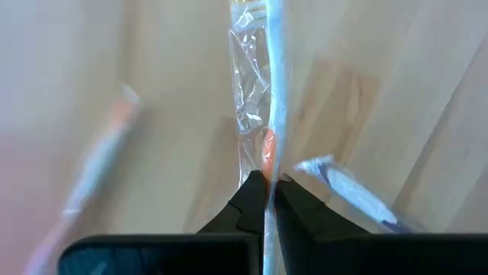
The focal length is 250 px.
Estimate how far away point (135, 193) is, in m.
0.155
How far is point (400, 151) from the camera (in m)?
0.154
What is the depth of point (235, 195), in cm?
8.3
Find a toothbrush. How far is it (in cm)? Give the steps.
Pixel: (124, 111)
Edge pixels: (75, 180), (96, 190)
Span in pixels = √((96 − 75)² + (190 − 180)²) = 23 px
True span ≈ 1.4 cm
Depth = focal length × true span / span in pixels = 250 × 1.4 / 23 = 15.2 cm
